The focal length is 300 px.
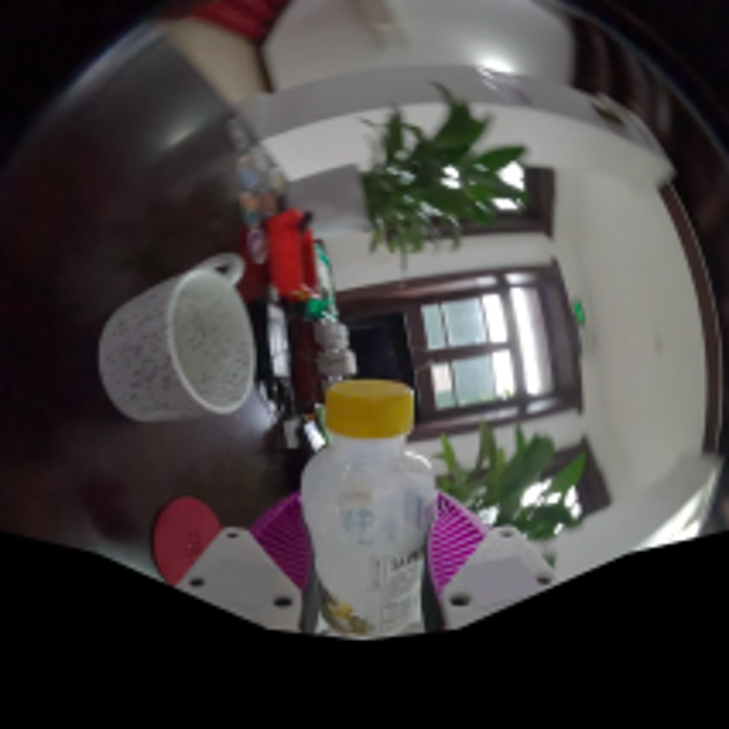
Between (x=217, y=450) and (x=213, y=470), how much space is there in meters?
0.022

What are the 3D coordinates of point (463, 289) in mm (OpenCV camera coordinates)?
(1151, -877, 3277)

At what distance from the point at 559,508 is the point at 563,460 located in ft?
10.011

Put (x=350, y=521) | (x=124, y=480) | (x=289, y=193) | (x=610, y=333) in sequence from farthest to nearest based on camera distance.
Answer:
(x=610, y=333), (x=289, y=193), (x=124, y=480), (x=350, y=521)

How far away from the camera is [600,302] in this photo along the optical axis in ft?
8.279

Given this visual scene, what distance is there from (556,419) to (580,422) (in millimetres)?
366

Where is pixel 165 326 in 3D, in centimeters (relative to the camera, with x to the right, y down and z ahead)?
(-9.6, -1.9, 12.1)

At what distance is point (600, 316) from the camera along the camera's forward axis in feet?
8.462

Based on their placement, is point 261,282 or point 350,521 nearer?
point 350,521

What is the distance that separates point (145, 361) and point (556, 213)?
390.8 centimetres

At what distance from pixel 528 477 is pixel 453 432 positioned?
2.779 metres

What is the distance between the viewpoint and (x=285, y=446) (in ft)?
1.316

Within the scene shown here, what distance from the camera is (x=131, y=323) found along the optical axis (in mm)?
128

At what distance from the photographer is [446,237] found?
10.177 feet

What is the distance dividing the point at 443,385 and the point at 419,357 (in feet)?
1.393

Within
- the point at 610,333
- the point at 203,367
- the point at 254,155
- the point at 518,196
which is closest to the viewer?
the point at 203,367

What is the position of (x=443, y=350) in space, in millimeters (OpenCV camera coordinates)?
(914, -161, 3402)

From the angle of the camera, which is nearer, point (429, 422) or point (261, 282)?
point (261, 282)

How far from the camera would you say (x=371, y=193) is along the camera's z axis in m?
0.530

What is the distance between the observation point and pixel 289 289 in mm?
434

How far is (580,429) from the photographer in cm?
279.7

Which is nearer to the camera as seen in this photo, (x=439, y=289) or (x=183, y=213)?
(x=183, y=213)

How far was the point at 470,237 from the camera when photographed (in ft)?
10.045
